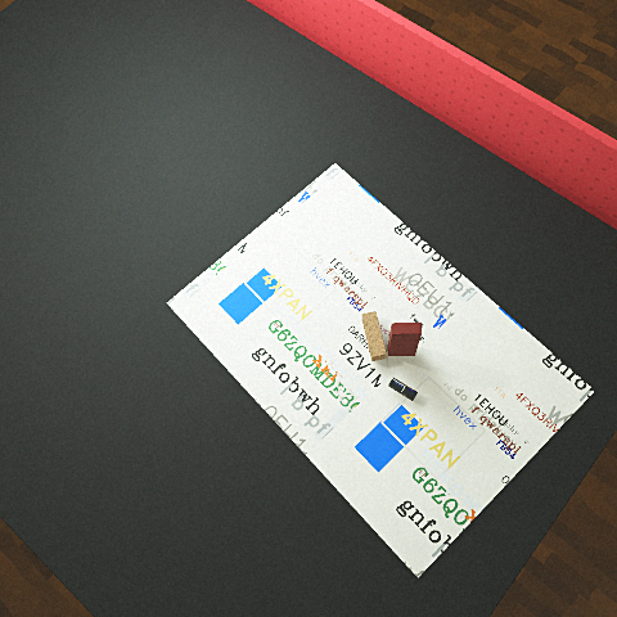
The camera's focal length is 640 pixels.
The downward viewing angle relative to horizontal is 69°.
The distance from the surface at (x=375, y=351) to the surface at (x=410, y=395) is 9.7 centimeters.
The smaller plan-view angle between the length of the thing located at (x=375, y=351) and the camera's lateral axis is 79°.
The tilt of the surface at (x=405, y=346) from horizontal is 90°.
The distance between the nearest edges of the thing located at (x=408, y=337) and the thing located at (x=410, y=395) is 4.4 centimeters.
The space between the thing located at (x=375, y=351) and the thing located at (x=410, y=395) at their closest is 4.0 centimeters.
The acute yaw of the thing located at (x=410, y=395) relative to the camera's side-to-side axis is 34°.
